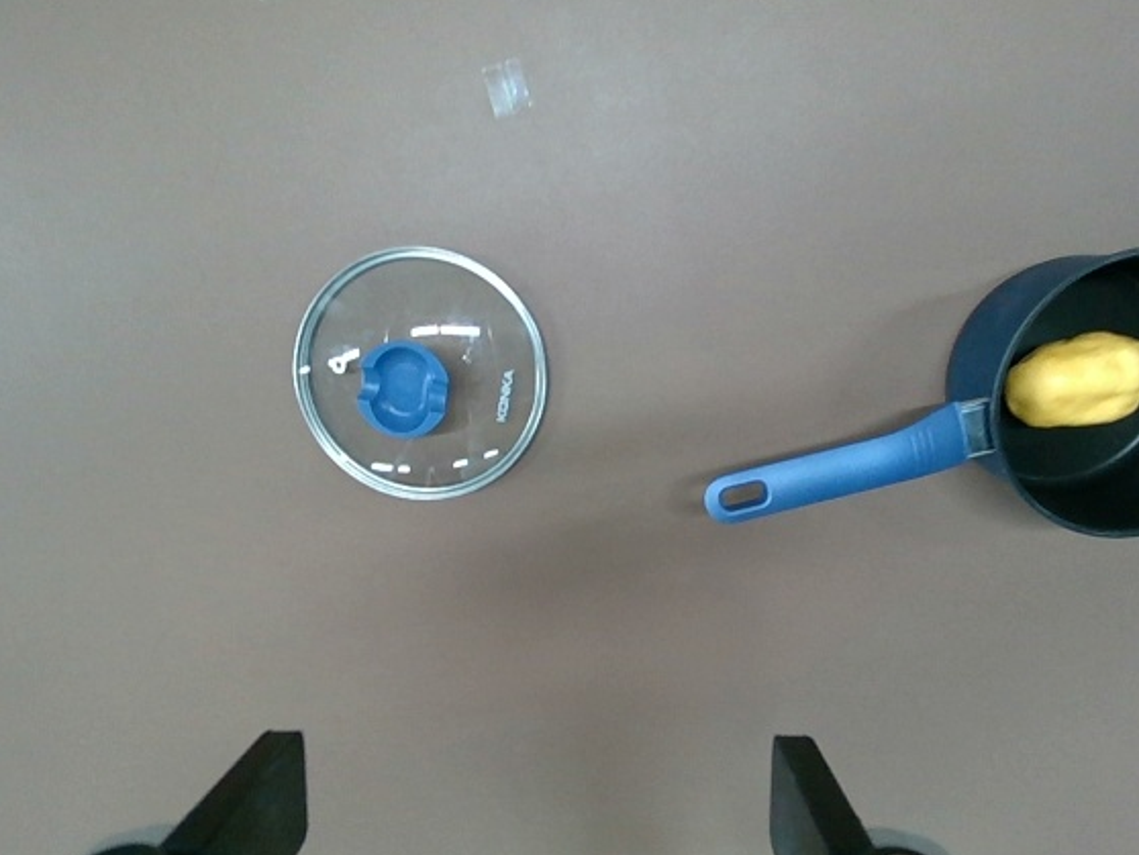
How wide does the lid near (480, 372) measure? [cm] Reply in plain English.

I'd estimate 17.3 cm.

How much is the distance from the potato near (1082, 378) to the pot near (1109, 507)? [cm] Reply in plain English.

Roughly 8.7 cm in a straight line.

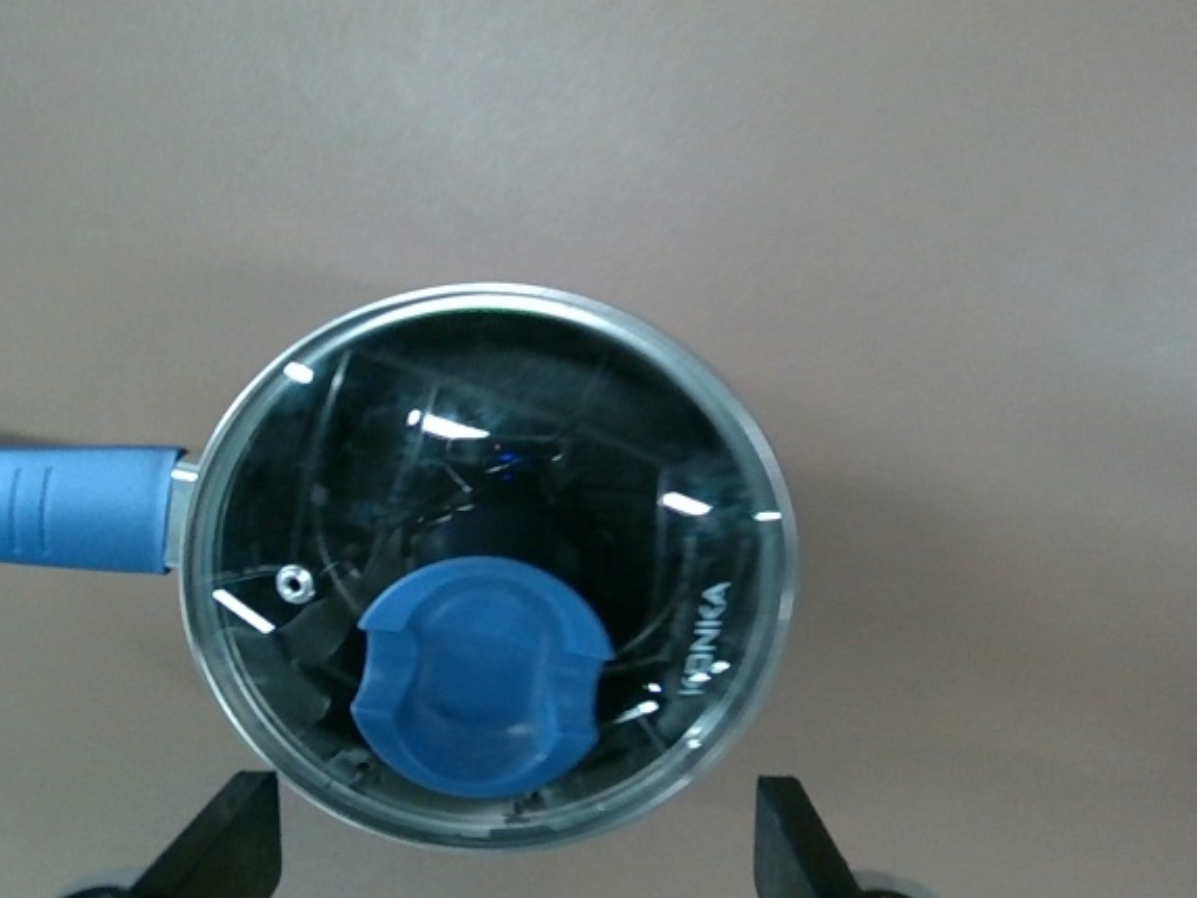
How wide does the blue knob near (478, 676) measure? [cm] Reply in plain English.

I'd estimate 5.6 cm.

